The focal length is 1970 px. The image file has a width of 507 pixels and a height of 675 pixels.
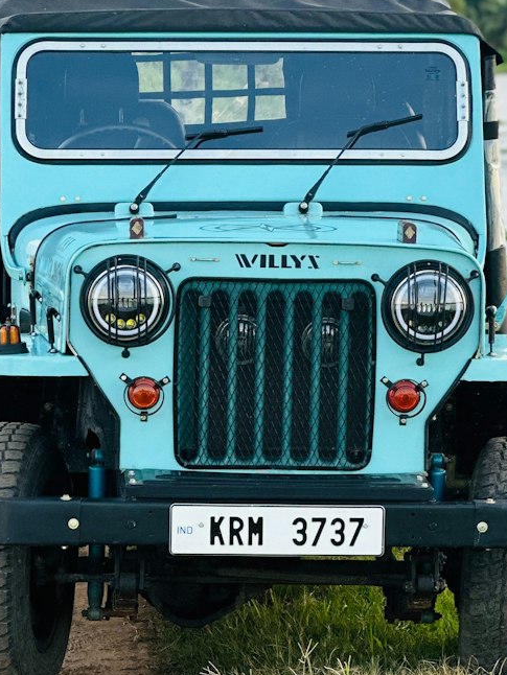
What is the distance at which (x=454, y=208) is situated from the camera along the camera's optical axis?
648cm

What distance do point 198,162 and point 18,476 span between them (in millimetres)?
1341

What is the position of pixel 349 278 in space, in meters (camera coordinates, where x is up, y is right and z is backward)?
(0.17, 0.27, -5.49)

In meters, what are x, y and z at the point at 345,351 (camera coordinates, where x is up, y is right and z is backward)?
(-0.04, 0.26, -5.54)

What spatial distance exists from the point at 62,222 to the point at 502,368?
1559 mm

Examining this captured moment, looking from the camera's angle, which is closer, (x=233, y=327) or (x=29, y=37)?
(x=233, y=327)

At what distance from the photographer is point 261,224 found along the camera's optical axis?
19.6 feet

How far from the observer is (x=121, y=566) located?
5.73 meters

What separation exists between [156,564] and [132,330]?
73 cm

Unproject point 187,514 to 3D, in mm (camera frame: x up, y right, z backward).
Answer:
(-488, -181, -5436)

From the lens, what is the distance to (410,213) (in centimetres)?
641

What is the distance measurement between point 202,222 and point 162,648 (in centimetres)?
148

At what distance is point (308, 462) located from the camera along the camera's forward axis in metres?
5.60

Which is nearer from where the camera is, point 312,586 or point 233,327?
point 233,327

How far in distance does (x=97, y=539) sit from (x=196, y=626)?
120 cm

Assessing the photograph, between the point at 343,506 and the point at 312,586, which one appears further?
the point at 312,586

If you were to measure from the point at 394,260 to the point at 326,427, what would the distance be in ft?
1.70

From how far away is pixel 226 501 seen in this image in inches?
216

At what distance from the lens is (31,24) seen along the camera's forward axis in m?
6.61

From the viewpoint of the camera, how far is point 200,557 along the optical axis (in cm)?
565

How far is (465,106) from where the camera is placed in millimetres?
6554
